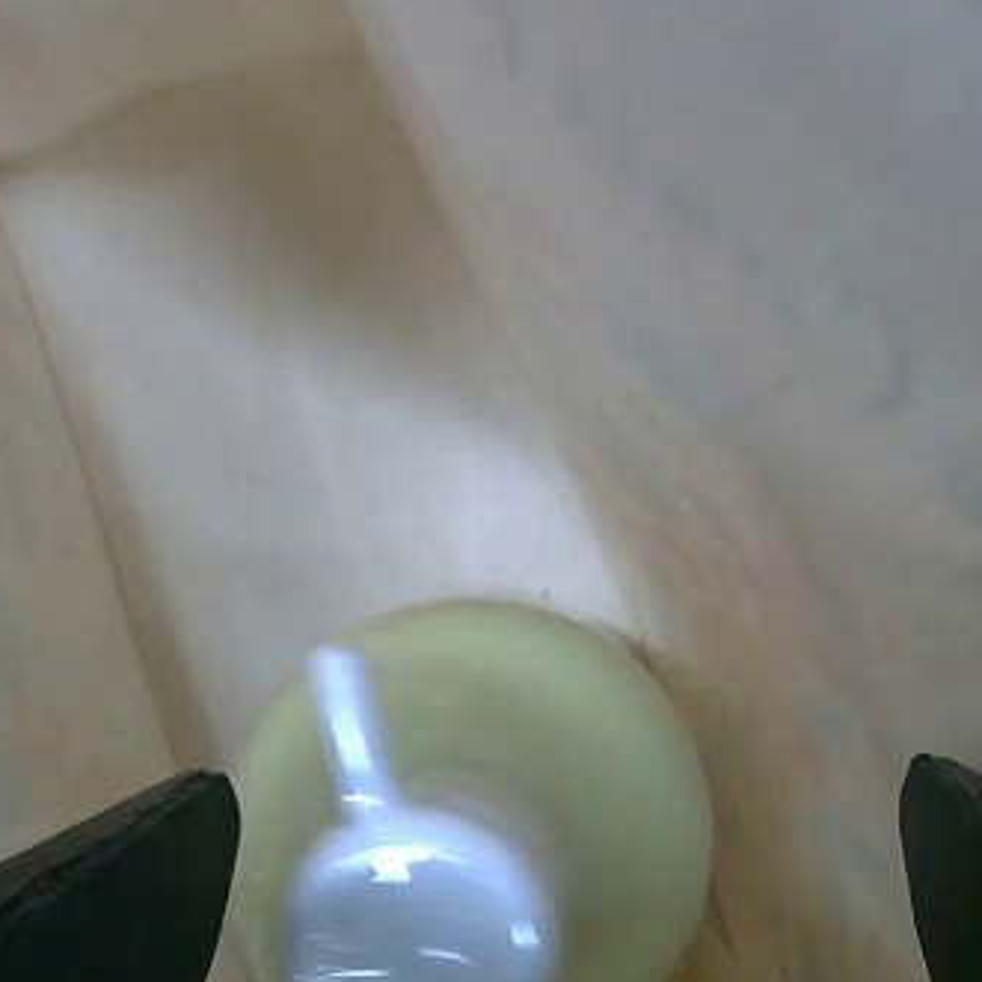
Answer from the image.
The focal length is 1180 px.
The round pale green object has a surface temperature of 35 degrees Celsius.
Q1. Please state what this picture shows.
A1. The picture shows a close view of a glossy white object with a narrow protruding part, positioned over a round, pale green object between two dark gripper fingers.

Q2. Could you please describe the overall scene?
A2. The camera looks down at a pale, wood-like surface crossed by a soft shadow and a lighter band. Near the bottom, a shiny white object with a slender projection lies over a round, pale green item. Dark gripper fingers are visible at the lower left and lower right edges.

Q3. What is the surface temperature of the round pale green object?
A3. 35 degrees Celsius

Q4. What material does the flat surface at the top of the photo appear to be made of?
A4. Apparently wood

Q5. Looking at this frame, how far are the fingertips from the spot at (574, 728)? Reply in plain English.
A5. 0.024 m away.

